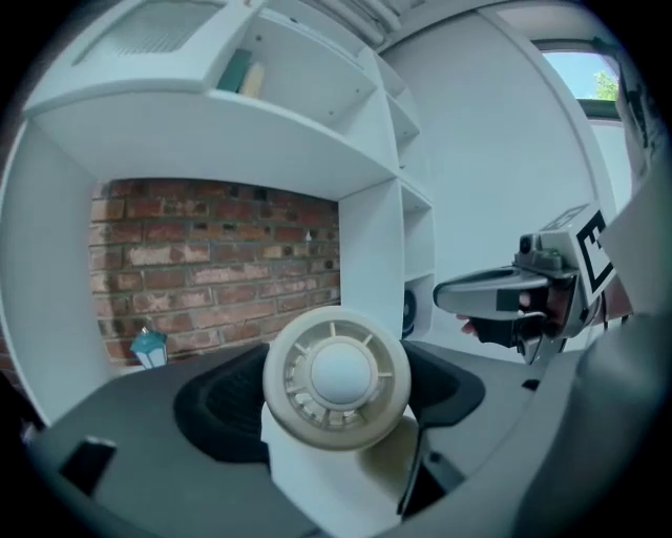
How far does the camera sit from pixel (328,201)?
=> Depth: 62.8 centimetres.
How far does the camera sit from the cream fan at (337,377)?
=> Depth: 6.8 centimetres.
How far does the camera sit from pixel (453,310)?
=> Depth: 13.0 centimetres.
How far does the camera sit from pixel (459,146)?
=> Depth: 47.5 centimetres.
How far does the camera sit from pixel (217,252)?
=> Depth: 38.6 centimetres.
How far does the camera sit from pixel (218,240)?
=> Depth: 38.5 centimetres.
